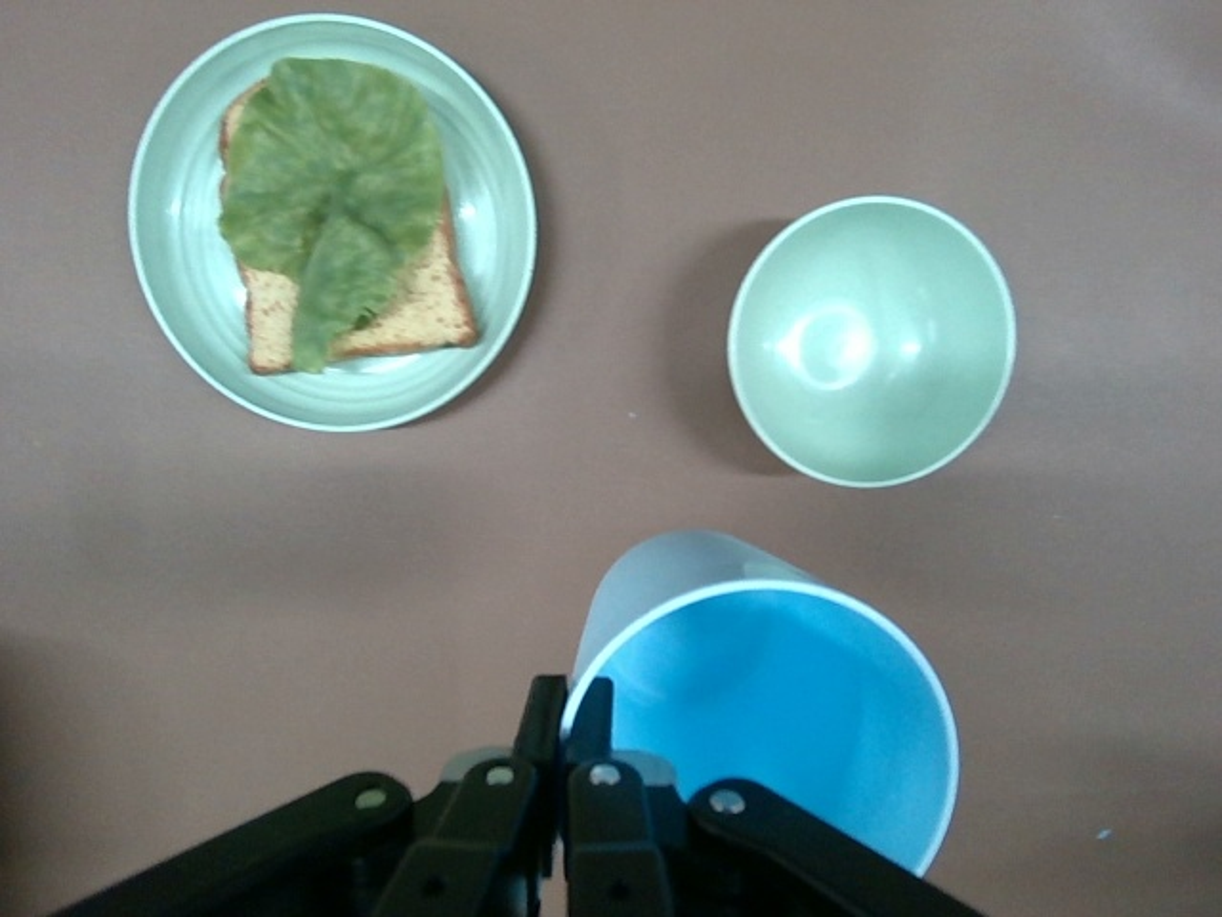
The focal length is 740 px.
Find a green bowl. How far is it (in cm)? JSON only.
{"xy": [871, 319], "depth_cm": 38.7}
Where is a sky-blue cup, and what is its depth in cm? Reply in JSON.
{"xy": [757, 673], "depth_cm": 21.4}
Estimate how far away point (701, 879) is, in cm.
10.9
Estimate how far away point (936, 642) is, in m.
0.422
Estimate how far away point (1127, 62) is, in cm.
37.8
